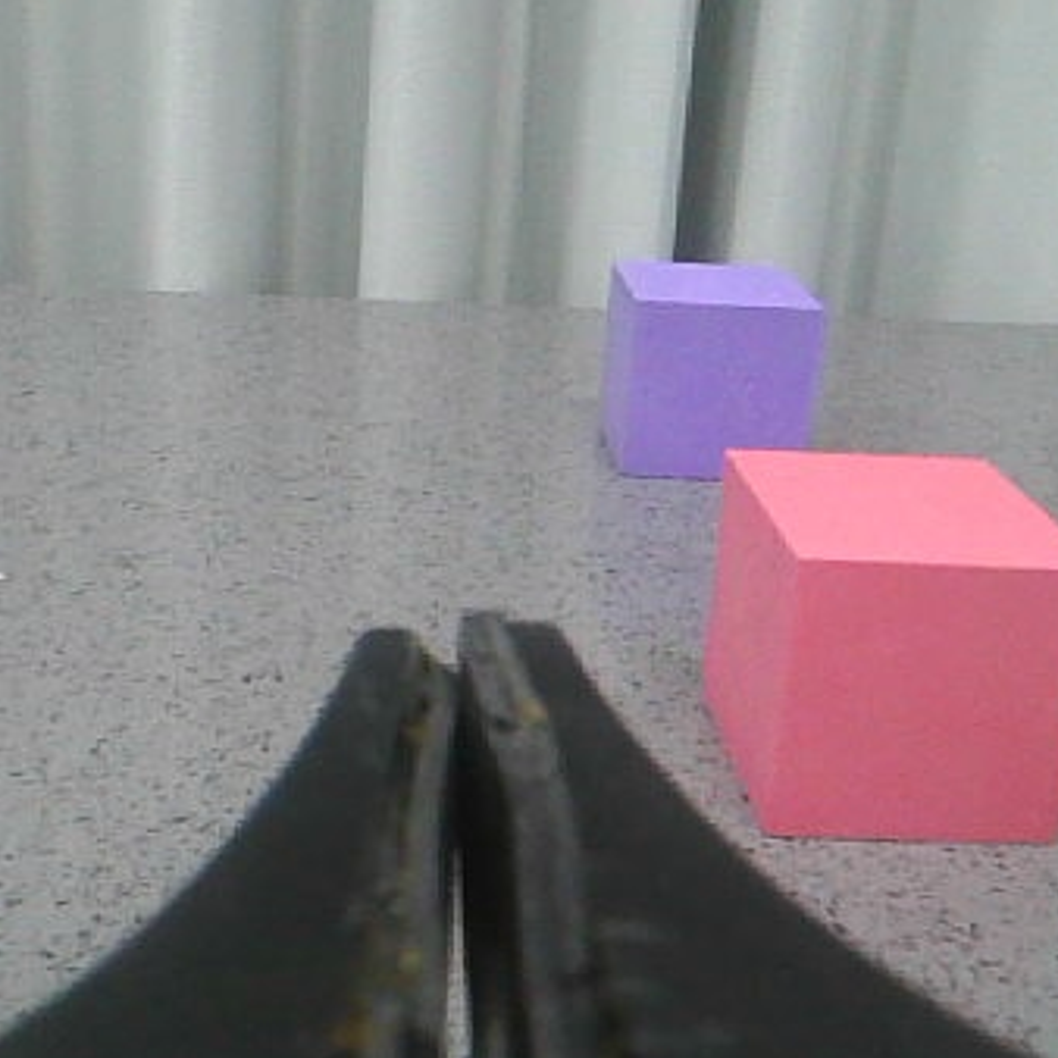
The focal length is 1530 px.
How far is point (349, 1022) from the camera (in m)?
0.07
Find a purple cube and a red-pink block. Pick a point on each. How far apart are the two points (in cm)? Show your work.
Purple cube: at (715, 345), depth ≈ 49.2 cm
Red-pink block: at (903, 605), depth ≈ 29.4 cm
Difference in the image plane ≈ 5.4 cm
Depth difference = 49.2 - 29.4 = 19.8 cm
Distance = sqrt(difference in the image plane^2 + depth difference^2) = sqrt(5.4^2 + 19.8^2) = 20.5 cm
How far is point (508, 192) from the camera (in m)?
0.74
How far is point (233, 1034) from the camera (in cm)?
6.4
